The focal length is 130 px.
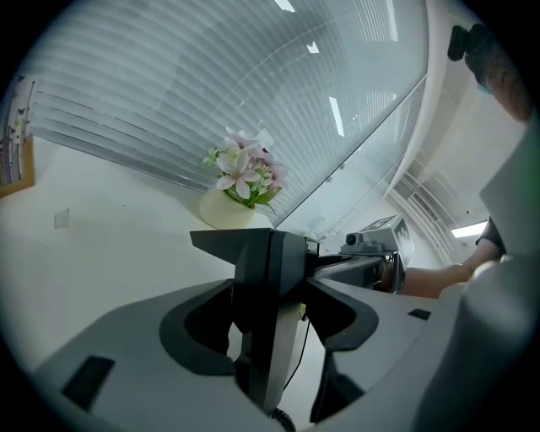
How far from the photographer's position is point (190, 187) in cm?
31.2

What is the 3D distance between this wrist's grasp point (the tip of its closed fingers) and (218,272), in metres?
0.129

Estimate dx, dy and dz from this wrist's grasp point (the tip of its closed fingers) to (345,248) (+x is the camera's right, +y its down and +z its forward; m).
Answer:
(0.131, 0.005, 0.101)

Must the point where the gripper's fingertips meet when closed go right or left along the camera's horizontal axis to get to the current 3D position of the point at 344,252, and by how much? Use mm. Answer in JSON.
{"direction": "right", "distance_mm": 129}

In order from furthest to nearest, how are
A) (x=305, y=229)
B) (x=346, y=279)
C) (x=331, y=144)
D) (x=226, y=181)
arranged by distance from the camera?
(x=305, y=229)
(x=331, y=144)
(x=226, y=181)
(x=346, y=279)

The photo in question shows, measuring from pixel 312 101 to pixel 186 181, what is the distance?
0.419m

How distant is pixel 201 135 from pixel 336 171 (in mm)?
589

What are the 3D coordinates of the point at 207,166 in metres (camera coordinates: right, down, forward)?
(-0.162, -0.130, 0.298)

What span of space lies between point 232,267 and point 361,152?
0.797 metres

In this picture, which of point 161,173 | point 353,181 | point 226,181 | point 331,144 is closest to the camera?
point 226,181

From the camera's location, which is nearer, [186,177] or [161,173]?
[161,173]

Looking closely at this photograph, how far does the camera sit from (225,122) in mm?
242

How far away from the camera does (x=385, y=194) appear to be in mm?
2441

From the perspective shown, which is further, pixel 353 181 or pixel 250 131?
pixel 353 181

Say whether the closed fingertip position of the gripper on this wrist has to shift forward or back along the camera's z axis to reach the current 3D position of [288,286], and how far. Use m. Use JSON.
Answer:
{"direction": "back", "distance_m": 0.029}

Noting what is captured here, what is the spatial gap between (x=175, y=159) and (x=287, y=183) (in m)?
0.392

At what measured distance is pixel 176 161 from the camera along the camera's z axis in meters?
0.246

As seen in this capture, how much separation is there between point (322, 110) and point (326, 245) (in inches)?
33.47

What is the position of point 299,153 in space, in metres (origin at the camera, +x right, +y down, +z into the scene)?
(0.107, -0.224, 0.419)

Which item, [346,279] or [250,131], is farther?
[250,131]

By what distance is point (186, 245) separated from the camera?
7.10 inches

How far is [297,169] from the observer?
473mm

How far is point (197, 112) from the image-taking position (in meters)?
0.196

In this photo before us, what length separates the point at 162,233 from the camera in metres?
0.161

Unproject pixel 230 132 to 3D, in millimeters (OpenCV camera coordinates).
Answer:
(-65, -141, 184)

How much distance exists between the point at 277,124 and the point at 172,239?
0.359 metres

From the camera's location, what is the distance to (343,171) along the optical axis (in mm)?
611
